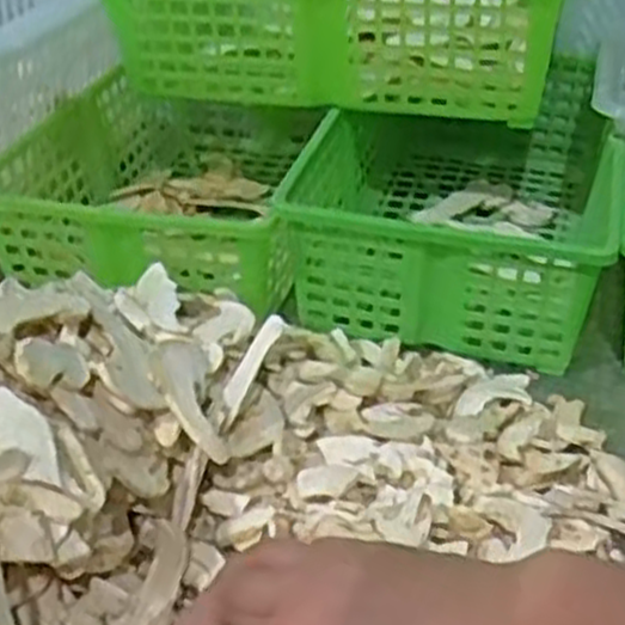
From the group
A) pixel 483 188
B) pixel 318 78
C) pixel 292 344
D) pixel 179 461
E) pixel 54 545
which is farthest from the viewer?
pixel 483 188

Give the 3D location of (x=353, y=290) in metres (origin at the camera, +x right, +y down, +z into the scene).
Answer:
(0.027, -0.014, 0.631)

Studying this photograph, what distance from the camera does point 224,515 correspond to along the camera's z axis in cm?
52.8

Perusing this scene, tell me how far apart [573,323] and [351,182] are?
247 millimetres

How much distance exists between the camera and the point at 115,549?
1.523 ft

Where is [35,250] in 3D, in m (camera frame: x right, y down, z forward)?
(-0.190, -0.043, 0.668)

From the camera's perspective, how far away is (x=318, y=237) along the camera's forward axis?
0.609 m

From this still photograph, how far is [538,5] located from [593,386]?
0.856 feet

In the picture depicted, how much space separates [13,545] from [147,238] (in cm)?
25.4

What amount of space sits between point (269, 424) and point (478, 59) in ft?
1.014

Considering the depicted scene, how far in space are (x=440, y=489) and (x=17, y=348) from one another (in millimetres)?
232

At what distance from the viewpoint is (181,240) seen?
24.30 inches

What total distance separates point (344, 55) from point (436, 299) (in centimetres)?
21.4

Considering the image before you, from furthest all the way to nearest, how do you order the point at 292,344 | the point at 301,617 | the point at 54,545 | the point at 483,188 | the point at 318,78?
the point at 483,188
the point at 318,78
the point at 292,344
the point at 54,545
the point at 301,617

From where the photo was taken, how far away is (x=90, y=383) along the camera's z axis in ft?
1.613

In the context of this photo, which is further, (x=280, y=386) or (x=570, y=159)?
(x=570, y=159)

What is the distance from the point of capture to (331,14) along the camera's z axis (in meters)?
0.689

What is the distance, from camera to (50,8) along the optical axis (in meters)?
0.946

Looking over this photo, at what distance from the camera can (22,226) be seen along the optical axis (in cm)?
66.1

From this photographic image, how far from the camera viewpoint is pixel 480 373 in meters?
0.603

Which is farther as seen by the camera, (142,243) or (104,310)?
(142,243)

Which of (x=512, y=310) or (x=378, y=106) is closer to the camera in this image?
(x=512, y=310)

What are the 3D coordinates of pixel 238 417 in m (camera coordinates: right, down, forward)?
(-0.042, 0.060, 0.544)
